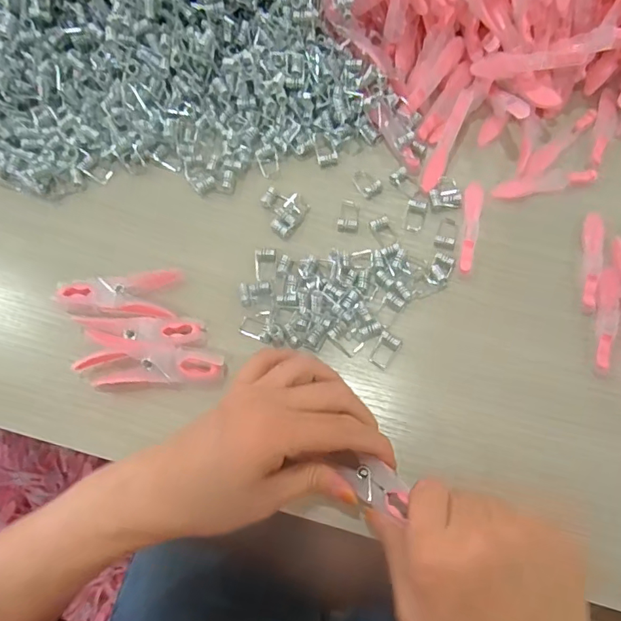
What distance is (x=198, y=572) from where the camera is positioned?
16.80 inches

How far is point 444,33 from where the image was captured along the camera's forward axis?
15.38 inches

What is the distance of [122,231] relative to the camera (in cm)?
38.5

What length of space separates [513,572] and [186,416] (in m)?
0.209

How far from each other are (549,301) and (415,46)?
0.736 feet

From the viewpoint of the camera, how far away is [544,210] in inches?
13.67

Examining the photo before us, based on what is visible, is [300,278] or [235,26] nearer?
[300,278]

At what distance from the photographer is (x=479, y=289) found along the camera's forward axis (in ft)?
1.073

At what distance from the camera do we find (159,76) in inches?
15.74

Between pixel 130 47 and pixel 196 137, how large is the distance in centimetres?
7.4

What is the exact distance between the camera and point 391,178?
0.368m

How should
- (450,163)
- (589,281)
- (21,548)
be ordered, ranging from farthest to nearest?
(450,163), (589,281), (21,548)

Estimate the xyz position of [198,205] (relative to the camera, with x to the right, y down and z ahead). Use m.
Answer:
(-0.076, -0.071, 0.378)

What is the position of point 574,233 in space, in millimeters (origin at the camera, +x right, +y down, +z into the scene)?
(189, -53, 336)

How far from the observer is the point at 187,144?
392mm

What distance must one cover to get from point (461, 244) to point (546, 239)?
62mm

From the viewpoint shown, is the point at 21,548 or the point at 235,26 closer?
the point at 21,548

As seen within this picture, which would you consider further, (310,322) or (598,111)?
(598,111)

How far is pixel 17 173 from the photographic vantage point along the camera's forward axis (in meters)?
0.396

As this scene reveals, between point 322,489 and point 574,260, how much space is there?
0.232m

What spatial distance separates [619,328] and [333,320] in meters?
0.187

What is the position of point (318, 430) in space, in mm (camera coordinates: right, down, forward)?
(5, 64, 248)

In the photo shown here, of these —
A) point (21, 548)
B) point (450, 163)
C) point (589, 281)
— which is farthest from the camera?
point (450, 163)
